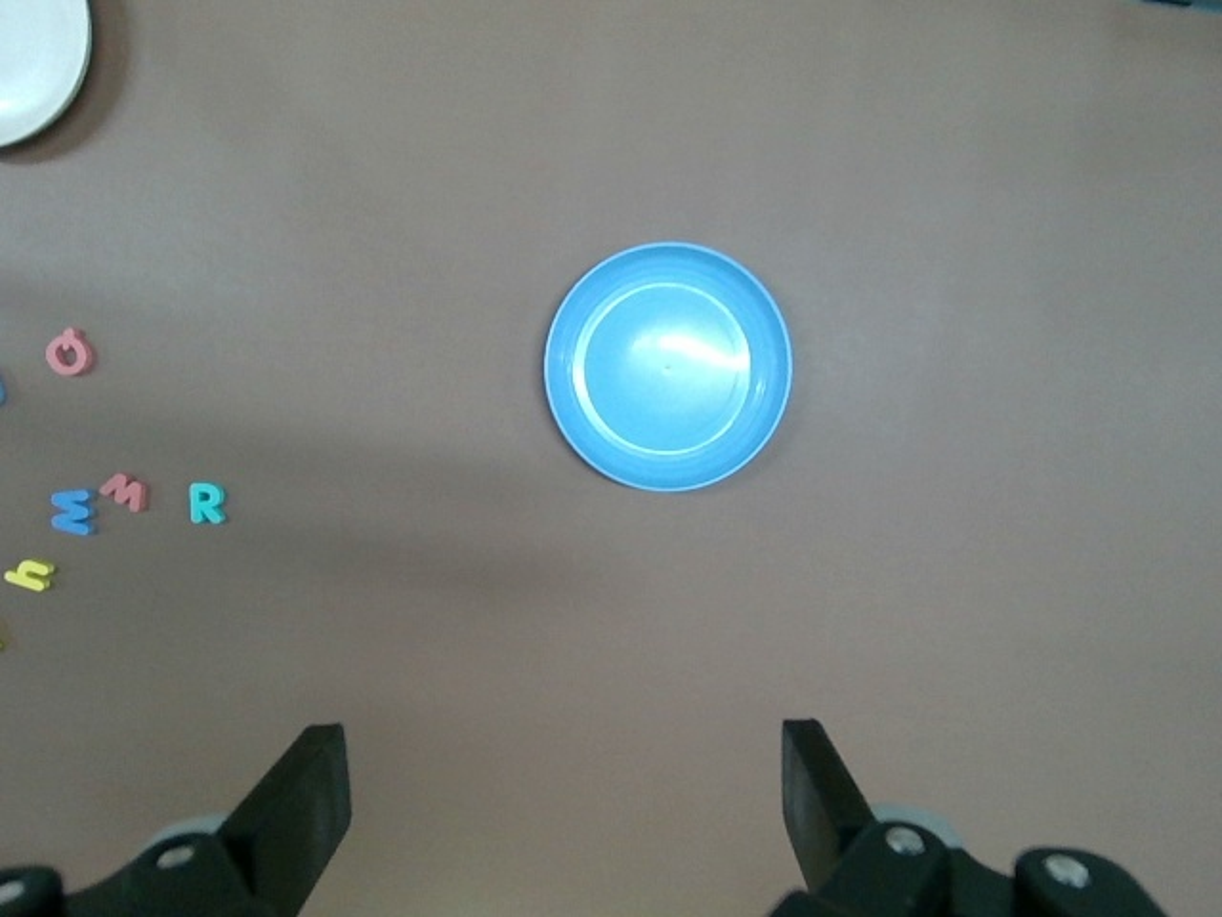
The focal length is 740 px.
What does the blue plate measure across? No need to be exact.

About 20cm

